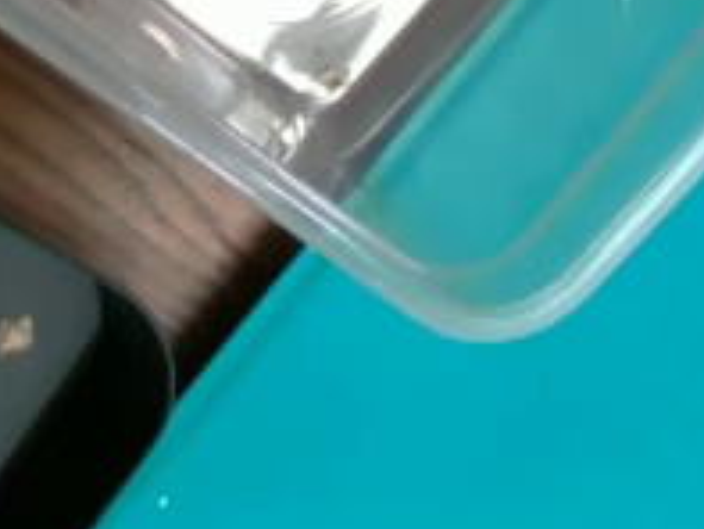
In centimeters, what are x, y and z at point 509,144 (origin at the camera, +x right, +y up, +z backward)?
(3.7, 2.8, -27.5)

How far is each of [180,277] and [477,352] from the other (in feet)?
0.257

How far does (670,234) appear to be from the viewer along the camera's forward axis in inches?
11.79

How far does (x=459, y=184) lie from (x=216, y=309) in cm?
6.4

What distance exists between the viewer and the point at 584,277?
0.560ft

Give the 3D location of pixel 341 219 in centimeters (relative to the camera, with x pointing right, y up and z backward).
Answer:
(-0.2, 0.6, -17.0)

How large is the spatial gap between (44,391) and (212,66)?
0.082m

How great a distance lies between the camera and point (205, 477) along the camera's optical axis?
0.928ft

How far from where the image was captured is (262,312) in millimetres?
260

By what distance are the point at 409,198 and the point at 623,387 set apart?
0.087 metres

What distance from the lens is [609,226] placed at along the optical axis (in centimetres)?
17.1

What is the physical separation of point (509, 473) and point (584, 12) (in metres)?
0.121

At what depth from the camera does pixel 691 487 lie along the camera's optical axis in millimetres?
331

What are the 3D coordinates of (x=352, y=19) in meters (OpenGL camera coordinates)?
(0.000, 0.052, -0.254)

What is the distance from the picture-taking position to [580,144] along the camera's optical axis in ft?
0.920

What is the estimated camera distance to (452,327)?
170 millimetres

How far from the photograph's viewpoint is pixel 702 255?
0.305 m
